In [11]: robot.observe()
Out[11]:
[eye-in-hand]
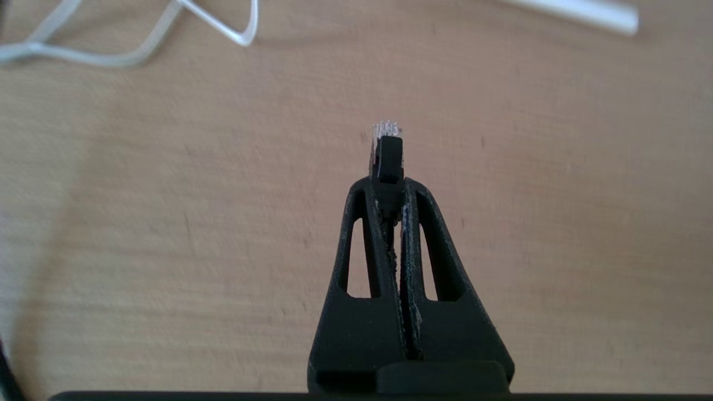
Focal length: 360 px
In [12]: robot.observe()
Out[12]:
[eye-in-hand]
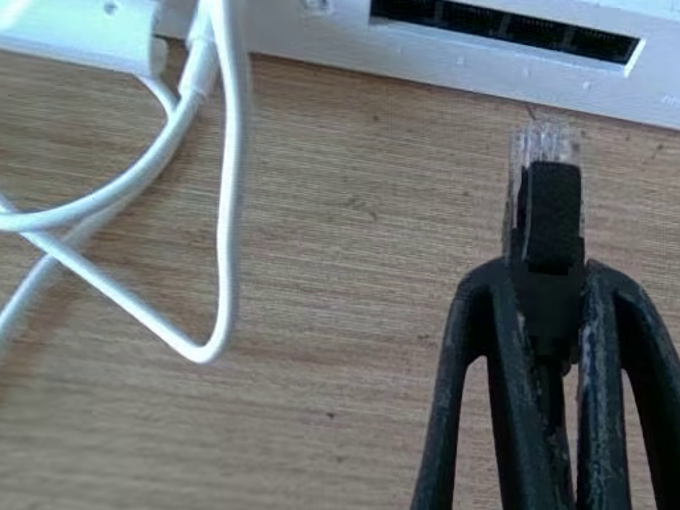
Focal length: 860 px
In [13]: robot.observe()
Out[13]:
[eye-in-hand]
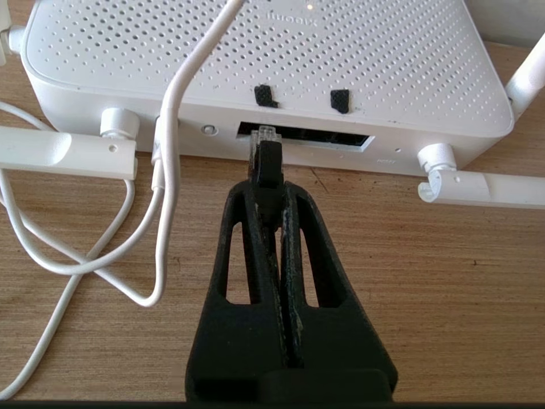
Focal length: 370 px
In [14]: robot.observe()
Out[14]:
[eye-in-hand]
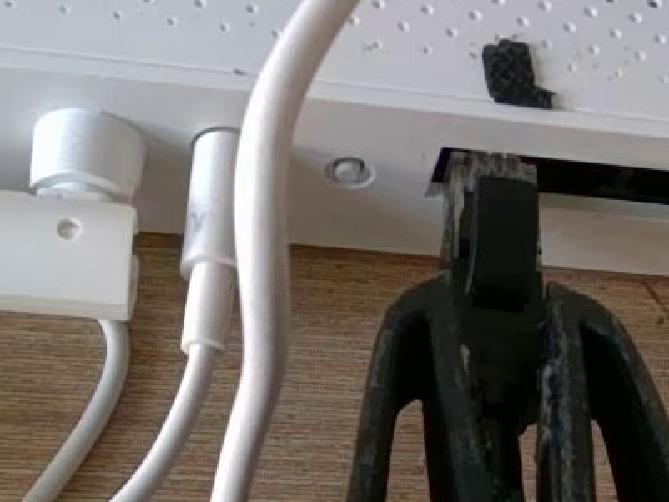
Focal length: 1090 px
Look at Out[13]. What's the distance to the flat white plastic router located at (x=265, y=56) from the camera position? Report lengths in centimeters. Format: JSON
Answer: {"value_cm": 14.2}
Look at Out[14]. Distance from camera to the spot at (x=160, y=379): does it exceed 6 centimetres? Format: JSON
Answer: {"value": true}
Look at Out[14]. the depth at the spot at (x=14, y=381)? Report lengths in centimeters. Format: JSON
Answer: {"value_cm": 14.1}
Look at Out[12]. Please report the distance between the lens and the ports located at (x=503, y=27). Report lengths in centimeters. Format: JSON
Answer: {"value_cm": 17.1}
